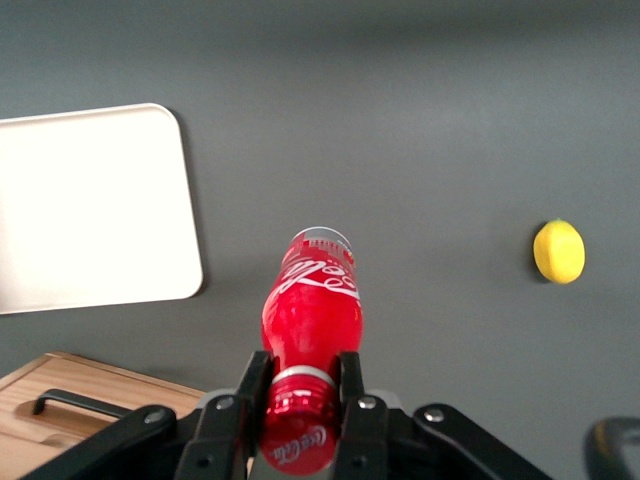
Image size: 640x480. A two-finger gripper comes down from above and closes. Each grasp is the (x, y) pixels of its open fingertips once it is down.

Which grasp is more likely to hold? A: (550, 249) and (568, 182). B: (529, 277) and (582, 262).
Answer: B

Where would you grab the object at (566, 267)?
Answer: [[544, 282], [565, 218]]

